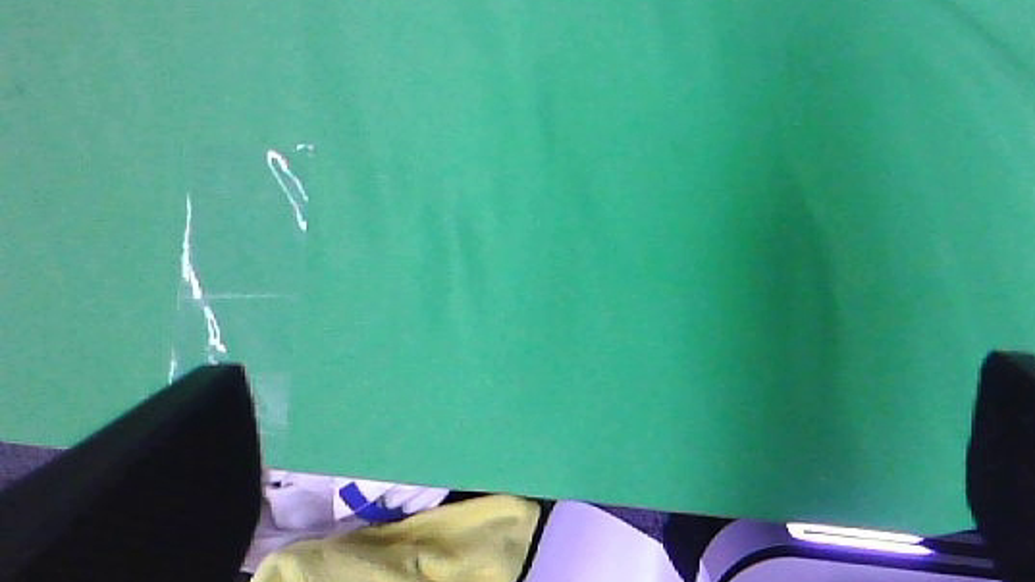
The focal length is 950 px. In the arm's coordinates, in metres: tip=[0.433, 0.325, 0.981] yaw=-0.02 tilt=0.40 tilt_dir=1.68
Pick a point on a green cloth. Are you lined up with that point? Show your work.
Green cloth: at (690, 189)
Where the gripper would land: (633, 279)
Gap right in the picture: about 0.022 m
Gap up in the picture: about 0.034 m
Picture right, in the arm's axes = (cos(yaw), sin(yaw)) = (cos(-0.02), sin(-0.02)) = (1.000, -0.020)
Picture up, in the arm's axes = (-sin(yaw), cos(yaw)) = (0.020, 1.000)
Move = gap right * picture right + gap up * picture up = 0.022 * (1.000, -0.020) + 0.034 * (0.020, 1.000) = (0.023, 0.034) m
New position = tip + move = (0.433, 0.325) + (0.023, 0.034) = (0.456, 0.359) m
Distance to move = sqrt(0.023^2 + 0.034^2) = 0.041 m
Lined up (within 0.02 m)? 0.041 >= 0.02, so no
